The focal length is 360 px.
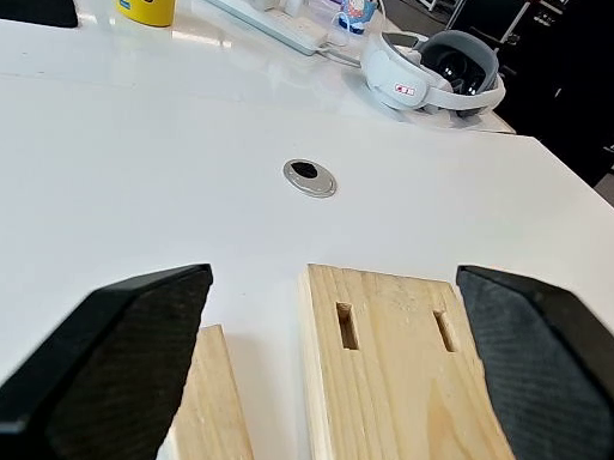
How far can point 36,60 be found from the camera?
14.50 inches

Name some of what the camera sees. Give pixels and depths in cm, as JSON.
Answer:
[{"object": "board", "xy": [405, 418], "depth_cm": 20.4}]

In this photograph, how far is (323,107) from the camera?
1.699 feet

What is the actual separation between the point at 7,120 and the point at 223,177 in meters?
0.164

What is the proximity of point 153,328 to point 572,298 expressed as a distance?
0.079m

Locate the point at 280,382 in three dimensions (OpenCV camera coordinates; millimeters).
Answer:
(-16, 94, 220)

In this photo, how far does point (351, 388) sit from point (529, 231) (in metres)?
0.394

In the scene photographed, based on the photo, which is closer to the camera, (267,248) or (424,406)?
(424,406)

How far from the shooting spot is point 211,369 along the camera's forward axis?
0.193 metres

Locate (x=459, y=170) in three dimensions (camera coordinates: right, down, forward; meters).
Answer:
(0.224, -0.087, 0.526)

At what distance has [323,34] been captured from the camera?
2.154ft

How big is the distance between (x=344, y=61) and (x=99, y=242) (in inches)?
22.36

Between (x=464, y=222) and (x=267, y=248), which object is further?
(x=464, y=222)

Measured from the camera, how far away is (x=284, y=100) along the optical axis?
490 millimetres

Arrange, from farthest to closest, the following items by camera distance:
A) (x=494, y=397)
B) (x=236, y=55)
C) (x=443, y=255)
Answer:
(x=236, y=55)
(x=443, y=255)
(x=494, y=397)

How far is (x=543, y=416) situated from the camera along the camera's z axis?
5.7 centimetres

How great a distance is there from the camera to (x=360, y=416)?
0.197 m

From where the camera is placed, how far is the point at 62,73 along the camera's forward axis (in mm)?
368
